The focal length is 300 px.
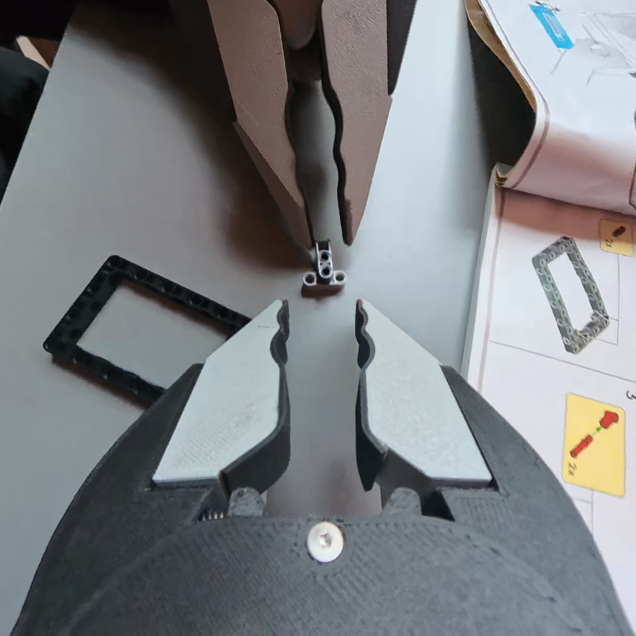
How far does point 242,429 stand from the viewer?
0.072m

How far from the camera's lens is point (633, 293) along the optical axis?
16.9cm

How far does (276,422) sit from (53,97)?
258 millimetres

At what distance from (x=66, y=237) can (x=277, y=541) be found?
7.75 inches

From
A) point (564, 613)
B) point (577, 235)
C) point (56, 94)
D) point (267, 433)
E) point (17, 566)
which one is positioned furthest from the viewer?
point (56, 94)

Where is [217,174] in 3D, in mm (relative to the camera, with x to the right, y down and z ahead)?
(-60, -85, 189)

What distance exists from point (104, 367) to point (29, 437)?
0.149ft

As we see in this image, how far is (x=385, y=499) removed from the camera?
127mm

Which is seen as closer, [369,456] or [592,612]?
[592,612]

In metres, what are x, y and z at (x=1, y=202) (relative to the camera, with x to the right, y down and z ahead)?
(-0.187, -0.067, 0.187)

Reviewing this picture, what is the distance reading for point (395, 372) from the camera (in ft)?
0.295

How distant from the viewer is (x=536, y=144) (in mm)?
153

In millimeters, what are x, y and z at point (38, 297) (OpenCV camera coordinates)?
(-144, -9, 160)

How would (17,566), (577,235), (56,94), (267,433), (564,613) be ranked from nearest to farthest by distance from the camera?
(564,613) < (267,433) < (17,566) < (577,235) < (56,94)

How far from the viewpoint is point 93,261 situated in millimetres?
168

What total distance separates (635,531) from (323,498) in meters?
0.143

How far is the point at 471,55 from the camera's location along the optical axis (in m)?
0.230

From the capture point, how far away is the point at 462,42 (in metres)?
0.234

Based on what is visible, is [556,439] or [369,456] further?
[556,439]

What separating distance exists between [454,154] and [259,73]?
0.134m

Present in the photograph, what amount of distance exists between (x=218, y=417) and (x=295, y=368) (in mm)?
80

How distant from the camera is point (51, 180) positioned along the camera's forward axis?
0.599 feet
